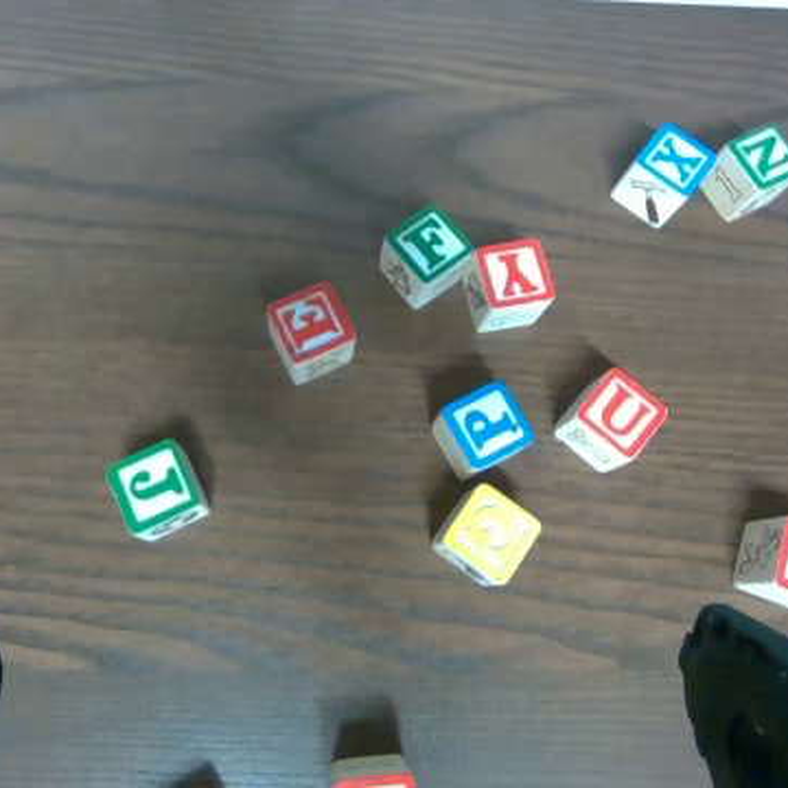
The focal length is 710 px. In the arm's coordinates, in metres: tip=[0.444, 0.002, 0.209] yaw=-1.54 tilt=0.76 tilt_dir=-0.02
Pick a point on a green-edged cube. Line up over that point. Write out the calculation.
Green-edged cube: at (158, 491)
Going straight down, the gripper lands at: (303, 626)
Offset right in the image ≈ -0.059 m
Offset up in the image ≈ 0.051 m
Image right, in the arm's axes = (cos(yaw), sin(yaw)) = (cos(-1.54), sin(-1.54)) = (0.031, -1.000)
Image up, in the arm's axes = (-sin(yaw), cos(yaw)) = (1.000, 0.031)
Move = offset right × image right + offset up × image up = -0.059 × (0.031, -1.000) + 0.051 × (1.000, 0.031) = (0.049, 0.061) m
Target = tip + move = (0.444, 0.002) + (0.049, 0.061) = (0.493, 0.063) m
Distance to move = √(0.049² + 0.061²) = 0.078 m
Lined up already (within 0.02 m)? 0.078 ≥ 0.02, so no
